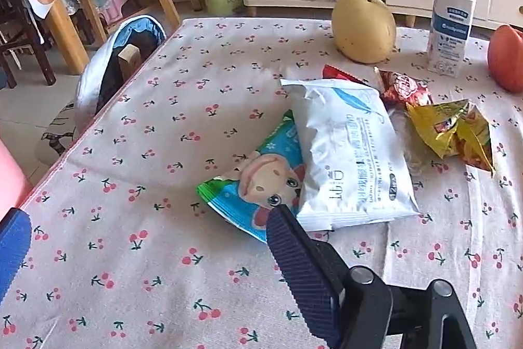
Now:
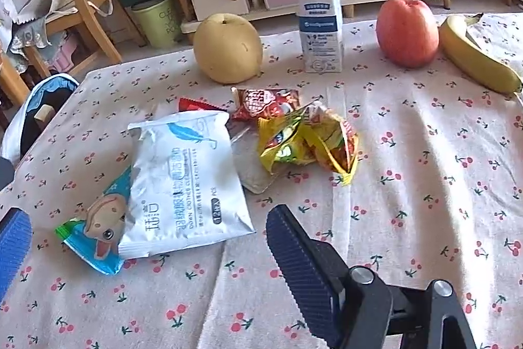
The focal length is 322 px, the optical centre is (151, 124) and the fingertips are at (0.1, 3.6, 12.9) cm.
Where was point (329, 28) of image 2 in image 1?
[461, 35]
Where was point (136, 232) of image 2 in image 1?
[318, 201]
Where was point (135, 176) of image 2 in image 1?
[311, 137]
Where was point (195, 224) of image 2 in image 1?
[374, 198]
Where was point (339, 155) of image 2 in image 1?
[486, 153]
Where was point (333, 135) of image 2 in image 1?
[481, 134]
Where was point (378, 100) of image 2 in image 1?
[489, 112]
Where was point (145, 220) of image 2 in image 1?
[329, 188]
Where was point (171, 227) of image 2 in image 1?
[353, 199]
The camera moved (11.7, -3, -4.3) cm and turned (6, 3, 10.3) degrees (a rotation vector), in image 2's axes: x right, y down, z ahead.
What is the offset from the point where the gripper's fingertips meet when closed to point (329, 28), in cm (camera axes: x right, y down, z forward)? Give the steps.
Match in image 1: (461, 35)
Lens distortion: too large to triangulate
Depth by eye ≈ 28.0 cm
Right of the camera ≈ 18.0 cm
Down from the camera ≈ -9.7 cm
From the fingertips = (right, down, depth) - fingertips = (18.0, -9.7, 28.0) - (0.1, 3.6, 12.9) = (17.9, -13.3, 15.1) cm
Between the fingers? no
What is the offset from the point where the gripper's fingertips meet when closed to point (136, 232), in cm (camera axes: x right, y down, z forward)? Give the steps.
Match in image 1: (318, 201)
Lens distortion: too large to triangulate
Depth by eye ≈ 22.2 cm
Right of the camera ≈ -1.1 cm
Down from the camera ≈ 7.8 cm
From the fingertips = (right, down, depth) - fingertips = (-1.1, 7.8, 22.2) - (0.1, 3.6, 12.9) = (-1.2, 4.2, 9.3) cm
Between the fingers? no
